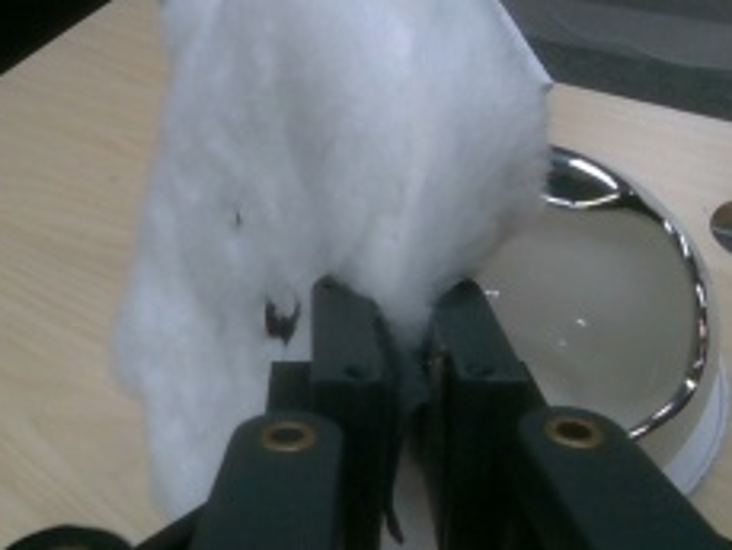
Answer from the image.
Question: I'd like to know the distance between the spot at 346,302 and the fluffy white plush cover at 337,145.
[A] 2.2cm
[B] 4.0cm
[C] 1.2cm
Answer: A

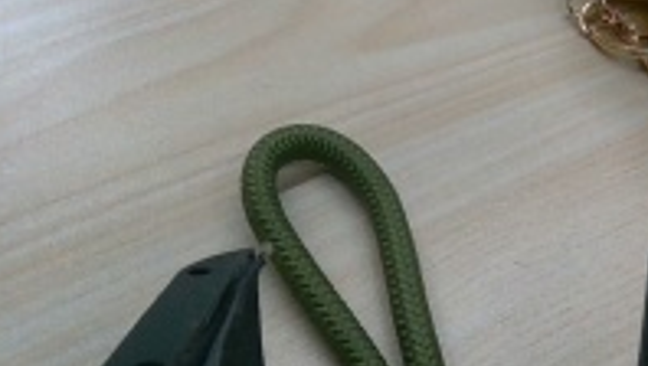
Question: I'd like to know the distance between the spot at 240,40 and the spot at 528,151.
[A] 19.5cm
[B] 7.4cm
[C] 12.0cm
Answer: B

